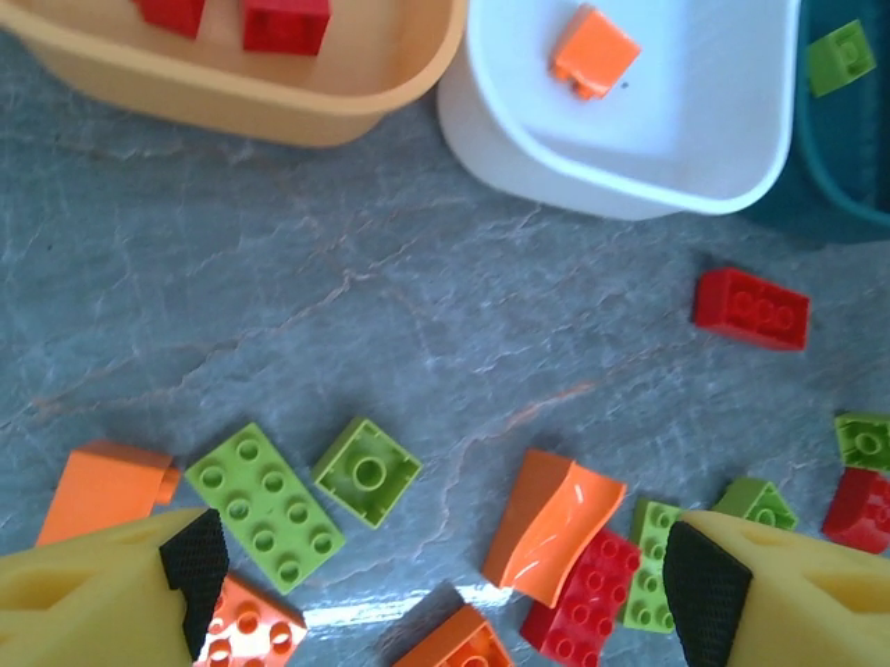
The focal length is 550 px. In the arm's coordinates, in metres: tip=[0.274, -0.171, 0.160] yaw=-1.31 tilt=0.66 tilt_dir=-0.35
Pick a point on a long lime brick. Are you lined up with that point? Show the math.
Long lime brick: at (263, 503)
Going straight down, the gripper lands at: (308, 444)
Offset right in the picture ~ -0.019 m
Offset up in the picture ~ -0.021 m
Picture right, in the arm's axes = (cos(yaw), sin(yaw)) = (cos(-1.31), sin(-1.31)) = (0.258, -0.966)
Picture up, in the arm's axes = (-sin(yaw), cos(yaw)) = (0.966, 0.258)
Move = offset right * picture right + offset up * picture up = -0.019 * (0.258, -0.966) + (-0.021) * (0.966, 0.258) = (-0.025, 0.013) m
New position = tip + move = (0.274, -0.171) + (-0.025, 0.013) = (0.249, -0.158) m
Length of the move = sqrt((-0.025)**2 + 0.013**2) = 0.028 m
Lined up (within 0.02 m)? 0.028 >= 0.02, so no
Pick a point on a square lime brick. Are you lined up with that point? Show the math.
Square lime brick: at (367, 471)
Going straight down, the gripper lands at: (308, 444)
Offset right in the picture ~ 0.021 m
Offset up in the picture ~ -0.010 m
Picture right, in the arm's axes = (cos(yaw), sin(yaw)) = (cos(-1.31), sin(-1.31)) = (0.258, -0.966)
Picture up, in the arm's axes = (-sin(yaw), cos(yaw)) = (0.966, 0.258)
Move = offset right * picture right + offset up * picture up = 0.021 * (0.258, -0.966) + (-0.010) * (0.966, 0.258) = (-0.004, -0.023) m
New position = tip + move = (0.274, -0.171) + (-0.004, -0.023) = (0.270, -0.194) m
Length of the move = sqrt((-0.004)**2 + (-0.023)**2) = 0.023 m
Lined up (within 0.02 m)? 0.023 >= 0.02, so no
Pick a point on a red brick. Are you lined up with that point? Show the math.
Red brick: at (591, 598)
Going straight down, the gripper lands at: (308, 444)
Offset right in the picture ~ 0.127 m
Offset up in the picture ~ -0.077 m
Picture right, in the arm's axes = (cos(yaw), sin(yaw)) = (cos(-1.31), sin(-1.31)) = (0.258, -0.966)
Picture up, in the arm's axes = (-sin(yaw), cos(yaw)) = (0.966, 0.258)
Move = offset right * picture right + offset up * picture up = 0.127 * (0.258, -0.966) + (-0.077) * (0.966, 0.258) = (-0.042, -0.143) m
New position = tip + move = (0.274, -0.171) + (-0.042, -0.143) = (0.232, -0.314) m
Length of the move = sqrt((-0.042)**2 + (-0.143)**2) = 0.149 m
Lined up (within 0.02 m)? 0.149 >= 0.02, so no
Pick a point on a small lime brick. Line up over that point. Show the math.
Small lime brick: at (842, 56)
Going straight down, the gripper lands at: (308, 444)
Offset right in the picture ~ 0.313 m
Offset up in the picture ~ 0.218 m
Picture right, in the arm's axes = (cos(yaw), sin(yaw)) = (cos(-1.31), sin(-1.31)) = (0.258, -0.966)
Picture up, in the arm's axes = (-sin(yaw), cos(yaw)) = (0.966, 0.258)
Move = offset right * picture right + offset up * picture up = 0.313 * (0.258, -0.966) + 0.218 * (0.966, 0.258) = (0.291, -0.246) m
New position = tip + move = (0.274, -0.171) + (0.291, -0.246) = (0.565, -0.417) m
Length of the move = sqrt(0.291**2 + (-0.246)**2) = 0.381 m
Already lined up (within 0.02 m)? 0.381 >= 0.02, so no
